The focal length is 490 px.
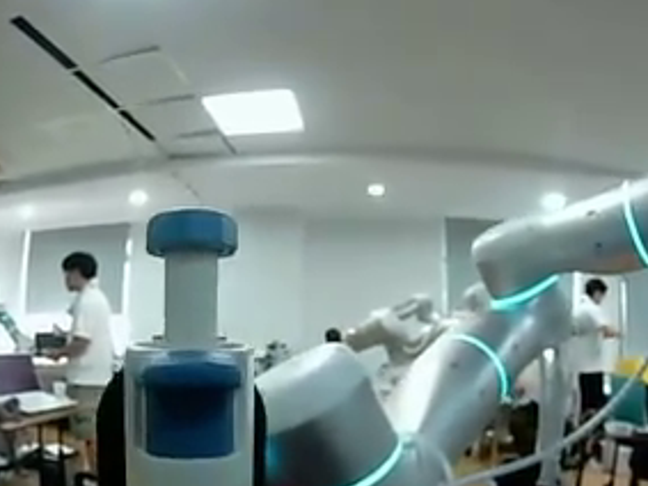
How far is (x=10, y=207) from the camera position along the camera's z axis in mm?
4415

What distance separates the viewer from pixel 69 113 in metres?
2.985

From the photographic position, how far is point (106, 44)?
2286 millimetres

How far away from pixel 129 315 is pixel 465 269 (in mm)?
3899

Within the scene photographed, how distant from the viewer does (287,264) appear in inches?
208.17

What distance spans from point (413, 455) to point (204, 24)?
2386 millimetres

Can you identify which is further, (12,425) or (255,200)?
(255,200)

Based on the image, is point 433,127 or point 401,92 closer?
point 401,92

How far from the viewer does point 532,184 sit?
4.185 m

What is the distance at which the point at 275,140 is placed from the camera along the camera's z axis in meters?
3.827

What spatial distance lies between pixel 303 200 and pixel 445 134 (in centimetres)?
183.7

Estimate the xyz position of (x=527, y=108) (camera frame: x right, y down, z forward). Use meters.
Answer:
(1.412, -0.969, 3.079)

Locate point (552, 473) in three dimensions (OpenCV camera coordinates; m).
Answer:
(1.187, 1.050, 2.031)

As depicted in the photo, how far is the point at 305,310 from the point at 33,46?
383.3 cm

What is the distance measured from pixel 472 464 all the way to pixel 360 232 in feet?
8.835

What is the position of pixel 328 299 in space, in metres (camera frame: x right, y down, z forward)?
(0.052, 0.605, 5.251)

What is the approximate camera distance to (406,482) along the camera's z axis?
1.145 ft

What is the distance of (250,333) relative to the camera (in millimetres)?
5147

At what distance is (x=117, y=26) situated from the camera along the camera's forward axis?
2.158 m

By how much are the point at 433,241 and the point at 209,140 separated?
2784 millimetres

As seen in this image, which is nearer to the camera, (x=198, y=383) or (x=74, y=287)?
(x=198, y=383)

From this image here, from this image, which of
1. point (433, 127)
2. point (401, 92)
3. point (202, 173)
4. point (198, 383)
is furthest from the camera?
point (202, 173)

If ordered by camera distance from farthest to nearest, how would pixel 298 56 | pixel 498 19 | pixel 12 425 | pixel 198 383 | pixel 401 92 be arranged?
pixel 401 92 → pixel 298 56 → pixel 498 19 → pixel 12 425 → pixel 198 383
